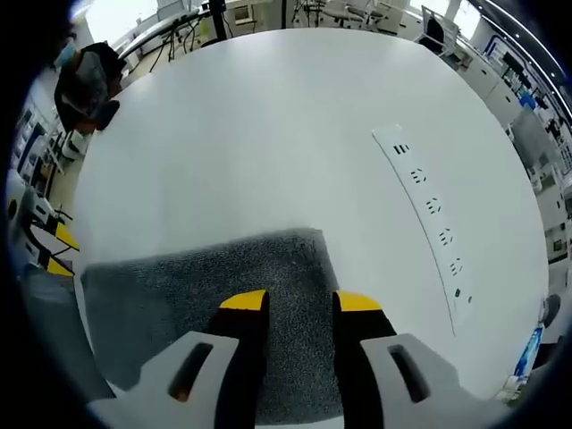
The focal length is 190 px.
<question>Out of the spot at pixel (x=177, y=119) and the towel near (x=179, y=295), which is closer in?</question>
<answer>The towel near (x=179, y=295).</answer>
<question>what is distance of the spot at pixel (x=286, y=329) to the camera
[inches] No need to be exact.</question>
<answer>Around 5 inches.</answer>
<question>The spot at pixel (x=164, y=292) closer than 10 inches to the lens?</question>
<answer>Yes.</answer>
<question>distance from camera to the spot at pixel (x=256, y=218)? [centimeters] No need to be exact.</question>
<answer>Around 18 centimeters.</answer>
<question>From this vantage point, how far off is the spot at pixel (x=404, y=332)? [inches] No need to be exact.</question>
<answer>Around 5 inches.</answer>
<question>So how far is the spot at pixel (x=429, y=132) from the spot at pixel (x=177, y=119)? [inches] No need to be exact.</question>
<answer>Around 15 inches.</answer>
